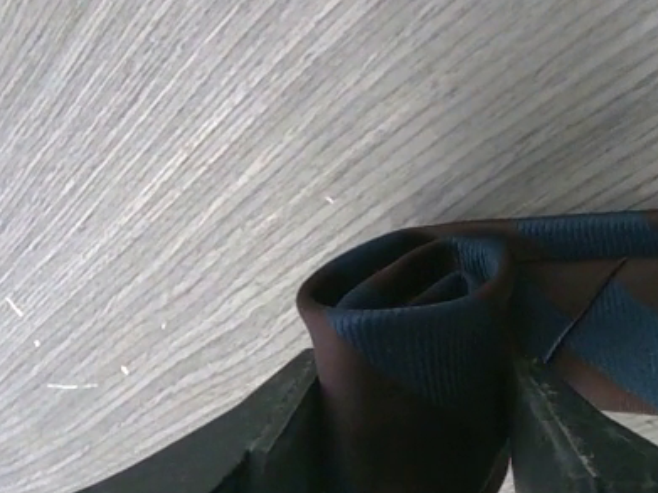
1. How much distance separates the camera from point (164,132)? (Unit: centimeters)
about 22.6 centimetres
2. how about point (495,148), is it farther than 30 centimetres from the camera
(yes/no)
no
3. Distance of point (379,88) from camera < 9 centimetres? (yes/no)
no
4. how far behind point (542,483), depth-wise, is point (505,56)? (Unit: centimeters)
about 4.6 centimetres
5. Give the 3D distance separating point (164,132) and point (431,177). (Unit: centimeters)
about 9.2 centimetres
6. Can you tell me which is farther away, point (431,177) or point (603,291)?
point (431,177)
